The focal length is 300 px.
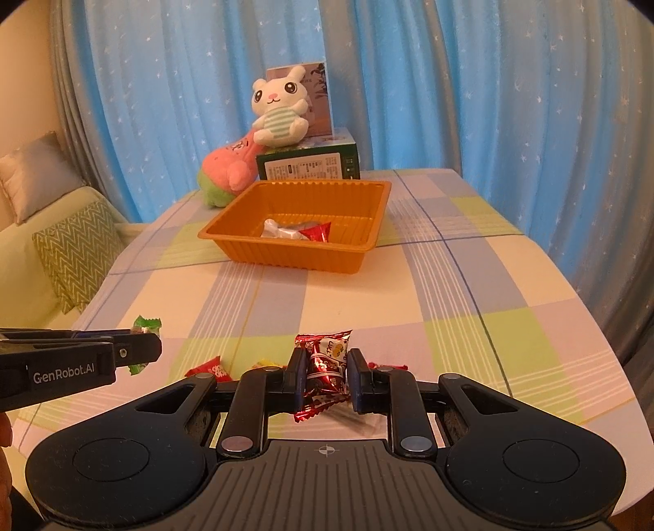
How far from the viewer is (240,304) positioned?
406 mm

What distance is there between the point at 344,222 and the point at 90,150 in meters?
1.429

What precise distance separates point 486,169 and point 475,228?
1.533 feet

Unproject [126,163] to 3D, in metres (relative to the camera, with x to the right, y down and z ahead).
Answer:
(-0.949, -0.563, 1.139)

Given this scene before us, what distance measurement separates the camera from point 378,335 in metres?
0.337

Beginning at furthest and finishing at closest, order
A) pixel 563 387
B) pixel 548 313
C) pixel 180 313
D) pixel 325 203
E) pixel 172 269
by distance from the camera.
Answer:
1. pixel 325 203
2. pixel 172 269
3. pixel 180 313
4. pixel 548 313
5. pixel 563 387

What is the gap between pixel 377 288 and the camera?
402mm

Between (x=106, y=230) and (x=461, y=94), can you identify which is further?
(x=106, y=230)

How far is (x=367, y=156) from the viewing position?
0.821m

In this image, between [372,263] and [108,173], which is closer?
[372,263]

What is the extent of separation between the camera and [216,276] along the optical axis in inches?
18.31

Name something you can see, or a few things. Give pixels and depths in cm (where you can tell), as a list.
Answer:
- grey cushion [35, 176]
- red-and-silver foil snack packet [327, 360]: 13.4 cm

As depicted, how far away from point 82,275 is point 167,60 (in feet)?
3.013

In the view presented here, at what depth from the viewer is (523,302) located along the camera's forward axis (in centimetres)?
34.0

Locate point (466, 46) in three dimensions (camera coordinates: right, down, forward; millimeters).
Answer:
(377, -638, 576)

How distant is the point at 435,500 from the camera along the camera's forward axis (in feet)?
0.131

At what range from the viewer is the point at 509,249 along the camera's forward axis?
0.434m

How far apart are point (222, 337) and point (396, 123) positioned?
2.619 feet
